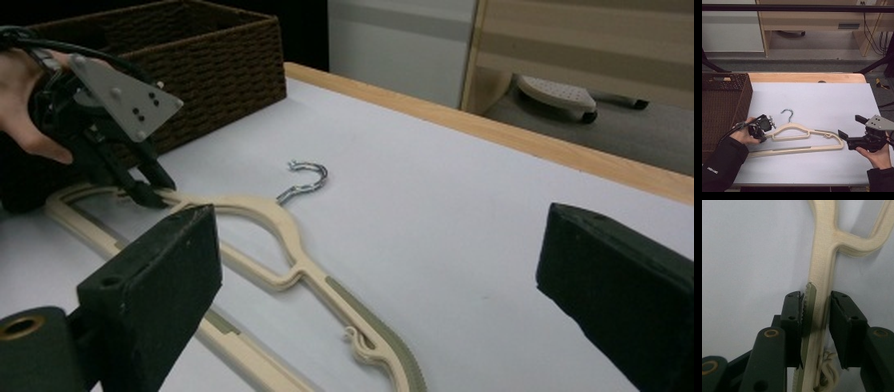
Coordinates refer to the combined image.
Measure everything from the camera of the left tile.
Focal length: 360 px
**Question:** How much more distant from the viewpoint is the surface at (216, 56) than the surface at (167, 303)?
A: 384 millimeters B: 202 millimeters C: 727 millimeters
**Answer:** A: 384 millimeters

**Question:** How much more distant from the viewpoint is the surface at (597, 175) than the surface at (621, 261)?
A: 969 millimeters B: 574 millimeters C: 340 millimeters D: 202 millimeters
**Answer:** C: 340 millimeters

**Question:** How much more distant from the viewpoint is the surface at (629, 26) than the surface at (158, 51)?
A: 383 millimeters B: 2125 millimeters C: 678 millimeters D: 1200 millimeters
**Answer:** C: 678 millimeters

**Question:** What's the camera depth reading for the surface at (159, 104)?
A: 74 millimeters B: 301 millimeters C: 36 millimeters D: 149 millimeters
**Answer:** B: 301 millimeters

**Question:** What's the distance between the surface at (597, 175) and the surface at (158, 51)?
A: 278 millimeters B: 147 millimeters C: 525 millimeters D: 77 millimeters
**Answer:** C: 525 millimeters

